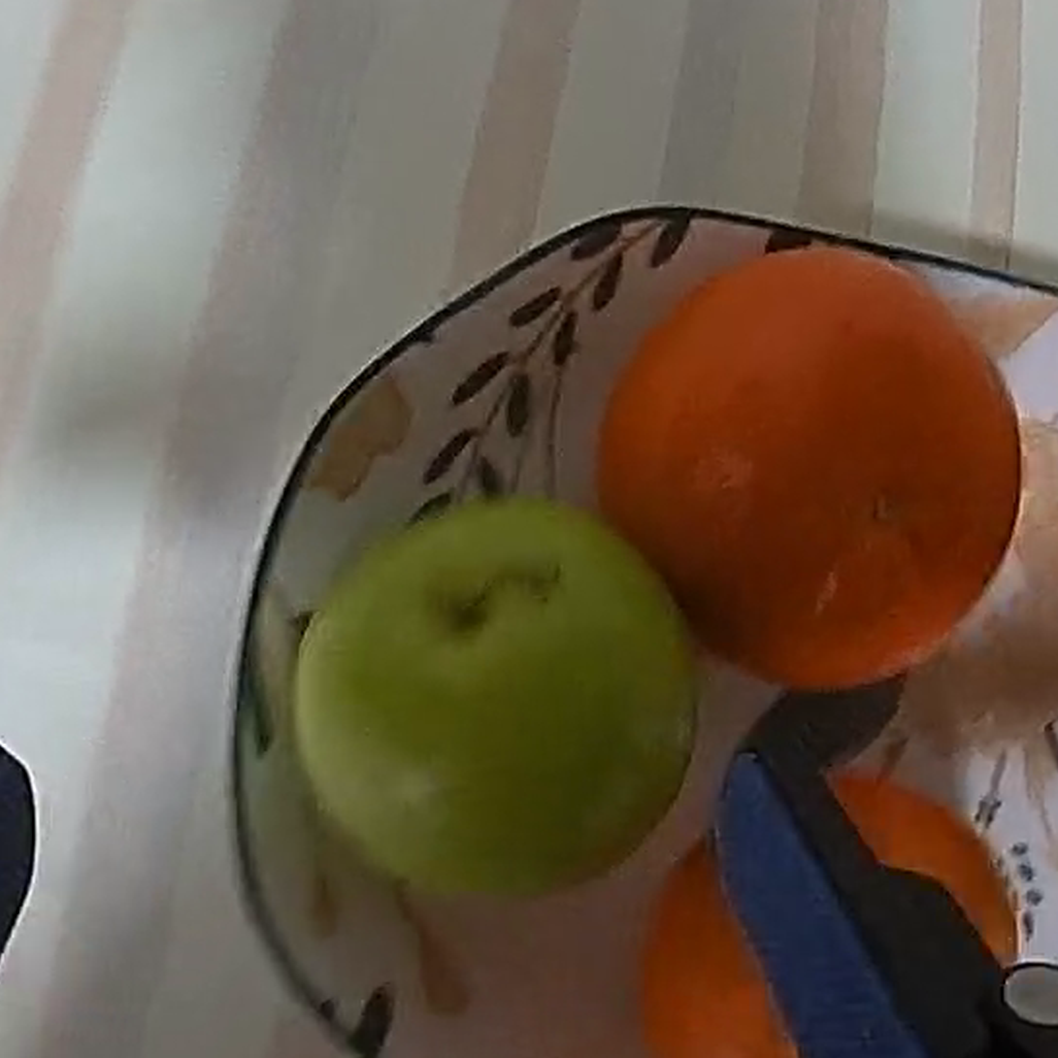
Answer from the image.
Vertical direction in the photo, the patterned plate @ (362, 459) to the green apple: down.
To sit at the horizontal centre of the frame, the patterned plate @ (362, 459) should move right.
